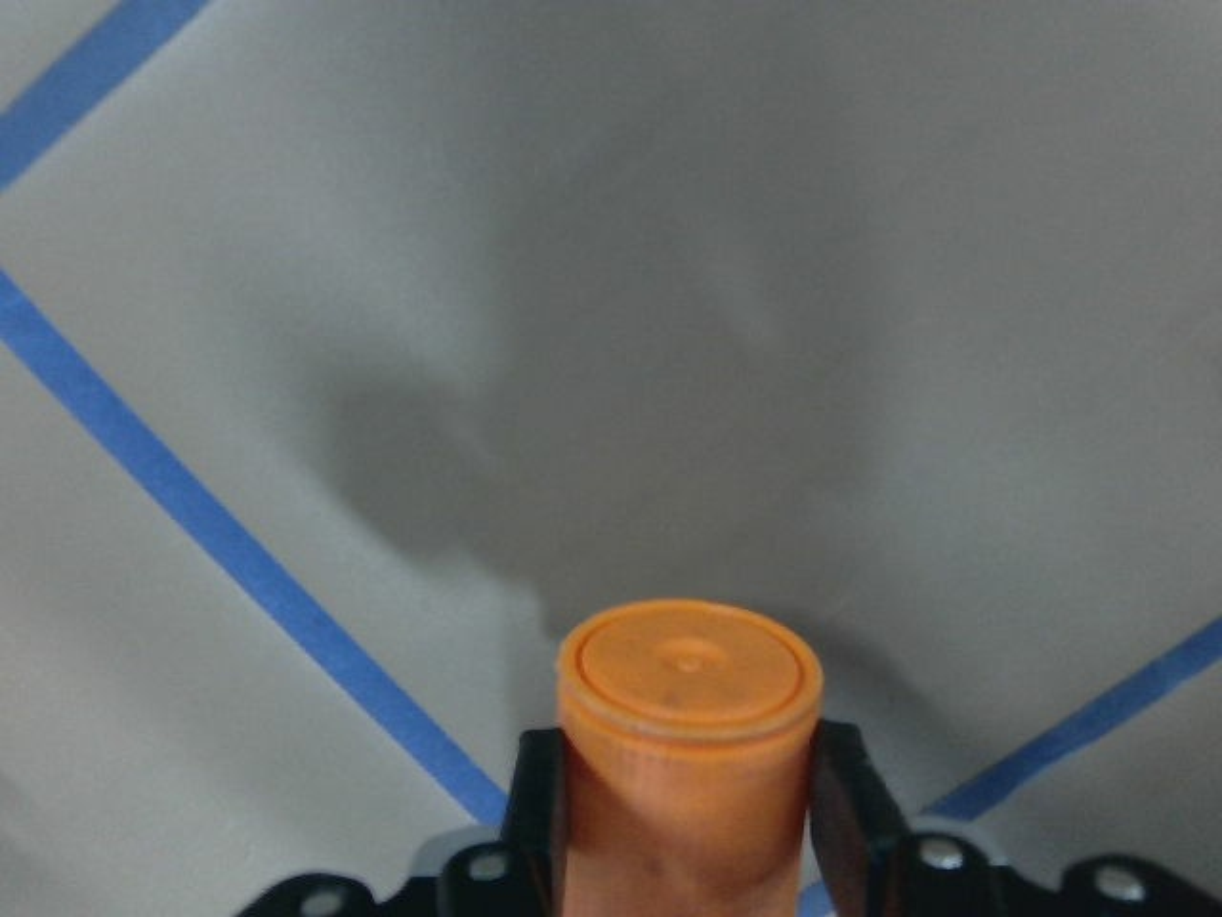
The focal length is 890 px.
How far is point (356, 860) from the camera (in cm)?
21.0
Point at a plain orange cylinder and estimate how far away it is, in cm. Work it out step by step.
Pixel: (690, 698)
Edges: (568, 758), (808, 758)
Size in pixels = 808 - 568 = 240 px
Actual size: about 3.9 cm
Distance = focal length * actual size / size in pixels = 890 * 3.9 / 240 = 14.5 cm
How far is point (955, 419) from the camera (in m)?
0.19
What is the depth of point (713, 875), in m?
0.12
